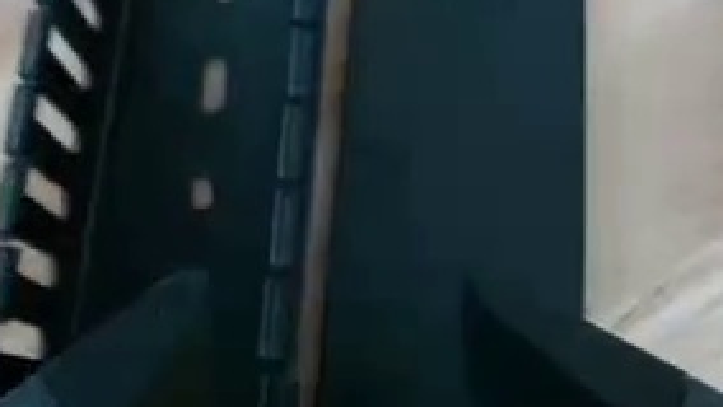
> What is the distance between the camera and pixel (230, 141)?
Somewhere near 18.6 cm.
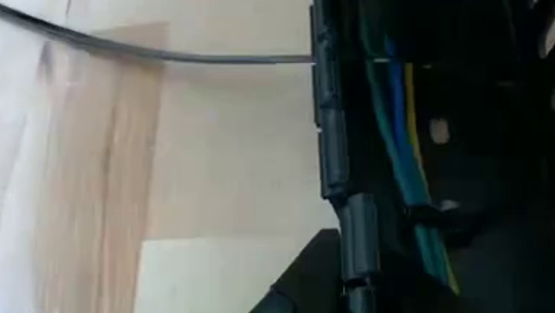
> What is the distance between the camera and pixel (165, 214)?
Somewhere near 13.8 cm.
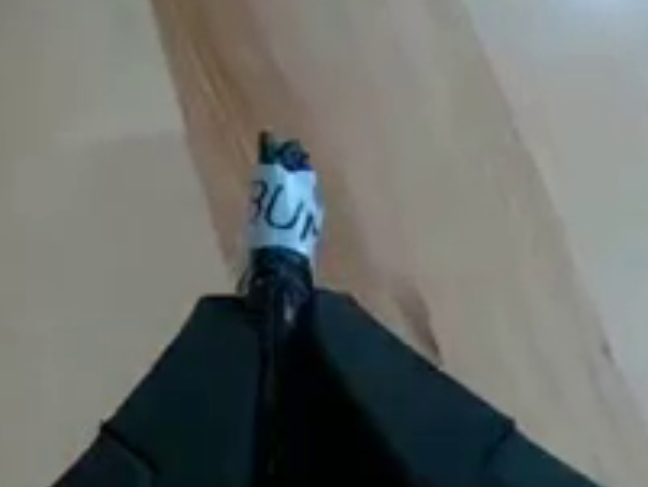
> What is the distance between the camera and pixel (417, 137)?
Somewhere near 28.2 cm.
